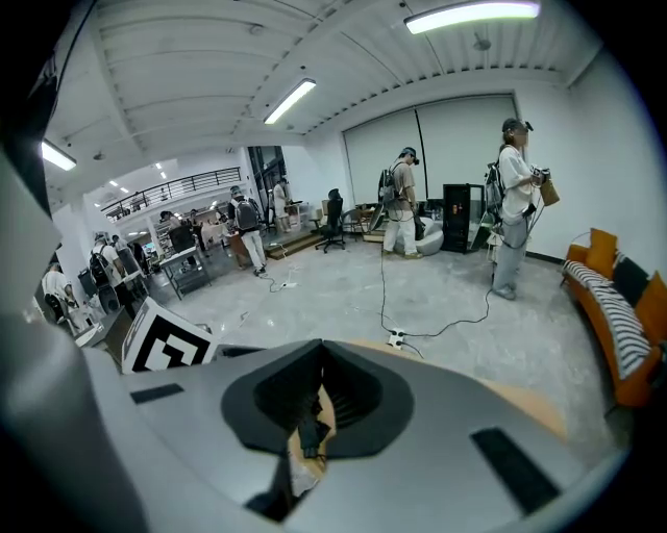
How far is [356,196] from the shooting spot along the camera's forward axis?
351.1 centimetres

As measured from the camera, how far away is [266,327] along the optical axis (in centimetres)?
139.6

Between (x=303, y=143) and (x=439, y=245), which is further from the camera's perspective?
(x=303, y=143)

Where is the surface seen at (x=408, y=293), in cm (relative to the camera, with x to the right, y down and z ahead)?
(82.1, 26.1, 147.6)

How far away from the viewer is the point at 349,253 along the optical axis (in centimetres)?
271.4

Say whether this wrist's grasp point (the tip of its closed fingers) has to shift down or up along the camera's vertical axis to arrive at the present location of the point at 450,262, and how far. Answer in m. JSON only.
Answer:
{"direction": "up", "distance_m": 0.112}

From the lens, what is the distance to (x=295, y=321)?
1422 mm

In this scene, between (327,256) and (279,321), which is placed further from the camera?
(327,256)

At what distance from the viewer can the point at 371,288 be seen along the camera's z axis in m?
1.668

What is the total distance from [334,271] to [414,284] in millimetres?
1076

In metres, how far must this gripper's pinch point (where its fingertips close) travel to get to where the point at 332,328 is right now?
1.245

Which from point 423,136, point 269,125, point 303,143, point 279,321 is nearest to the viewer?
point 279,321

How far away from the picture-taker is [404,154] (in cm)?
166.4

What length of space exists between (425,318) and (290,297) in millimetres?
1412

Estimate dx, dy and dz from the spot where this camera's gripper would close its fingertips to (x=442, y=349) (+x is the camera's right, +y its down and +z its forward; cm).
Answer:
(78.6, 50.0, 74.3)

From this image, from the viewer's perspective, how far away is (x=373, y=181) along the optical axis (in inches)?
120.76

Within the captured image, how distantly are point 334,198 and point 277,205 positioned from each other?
204.5cm

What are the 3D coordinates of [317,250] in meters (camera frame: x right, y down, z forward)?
(-0.191, -0.345, 3.182)

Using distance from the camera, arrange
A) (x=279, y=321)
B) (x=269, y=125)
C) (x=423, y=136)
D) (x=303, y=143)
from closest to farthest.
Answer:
(x=279, y=321)
(x=423, y=136)
(x=269, y=125)
(x=303, y=143)

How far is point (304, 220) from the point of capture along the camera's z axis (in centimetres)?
427.0

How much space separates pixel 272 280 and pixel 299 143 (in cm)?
351.2

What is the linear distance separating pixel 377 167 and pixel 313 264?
2428mm

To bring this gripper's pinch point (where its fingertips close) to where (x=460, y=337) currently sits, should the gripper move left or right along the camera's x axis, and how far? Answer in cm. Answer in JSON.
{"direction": "right", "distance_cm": 96.2}

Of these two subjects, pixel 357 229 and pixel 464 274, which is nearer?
pixel 464 274

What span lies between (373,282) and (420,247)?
99.4 cm

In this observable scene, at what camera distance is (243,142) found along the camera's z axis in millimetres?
2489

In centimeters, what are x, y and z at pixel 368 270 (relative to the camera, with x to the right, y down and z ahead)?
(55.7, 3.9, 206.1)
